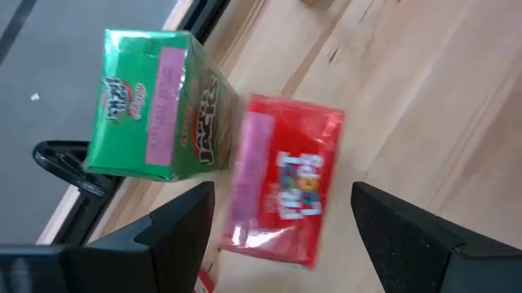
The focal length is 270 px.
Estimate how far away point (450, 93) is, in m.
0.22
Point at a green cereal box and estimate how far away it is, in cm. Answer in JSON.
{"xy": [155, 106], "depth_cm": 12.1}
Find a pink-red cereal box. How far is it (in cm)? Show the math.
Location: (280, 183)
Endpoints: (265, 258), (297, 101)
Apparent size = √((297 − 265)² + (258 − 101)²) = 160 px
Actual size ≈ 7.2 cm
Depth = focal length × actual size ÷ apparent size = 270 × 7.2 ÷ 160 = 12.2 cm
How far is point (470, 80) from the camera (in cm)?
21.7
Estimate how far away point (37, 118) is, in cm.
123.0
